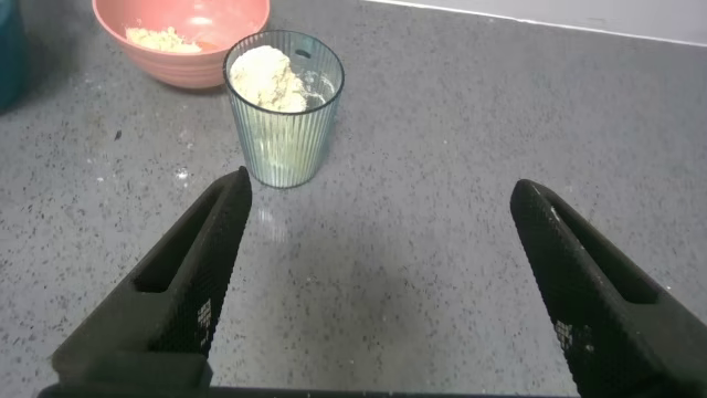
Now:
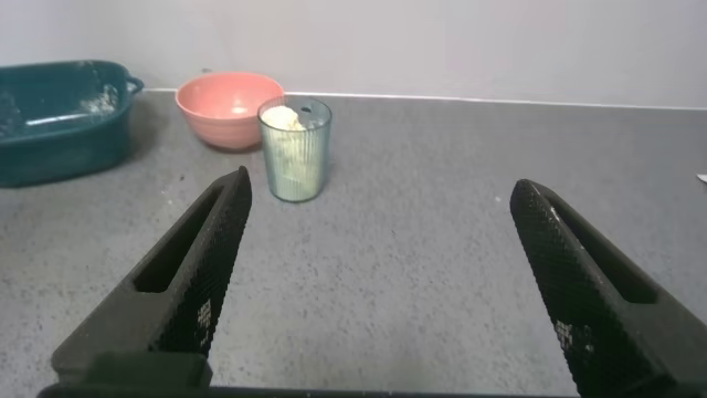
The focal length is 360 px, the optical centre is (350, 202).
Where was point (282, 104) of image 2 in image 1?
[266, 43]
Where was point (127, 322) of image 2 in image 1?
on the gripper
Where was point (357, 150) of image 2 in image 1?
[369, 99]
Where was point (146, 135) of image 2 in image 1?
[58, 51]
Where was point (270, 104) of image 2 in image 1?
[247, 42]
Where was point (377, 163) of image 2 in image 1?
[395, 122]
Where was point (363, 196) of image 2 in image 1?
[375, 179]
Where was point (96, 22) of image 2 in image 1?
out of view
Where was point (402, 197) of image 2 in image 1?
[426, 183]
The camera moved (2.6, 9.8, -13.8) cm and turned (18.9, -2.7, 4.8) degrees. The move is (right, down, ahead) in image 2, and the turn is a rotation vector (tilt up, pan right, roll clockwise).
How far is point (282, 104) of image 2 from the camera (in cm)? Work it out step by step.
Same point in image 1: (266, 43)
Lens distortion: small
Without the rotation = (266, 43) rotated by (-18.9, 2.7, -4.8) degrees = (283, 178)
Disparity in y = 178 - 104 = 74 px
Pixels from centre = 178 - 202 = -24 px
Depth = (focal length * move down - pixels from centre * move ahead) / disparity = (360 * 9.8 - (-24) * (-13.8)) / 74 = (3528 - 331.2) / 74 = 3196.8 / 74 = 43.2 cm
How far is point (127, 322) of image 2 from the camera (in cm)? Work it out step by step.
Same point in image 1: it moves with the camera, so can't triangulate
Depth ≈ 6.8 cm
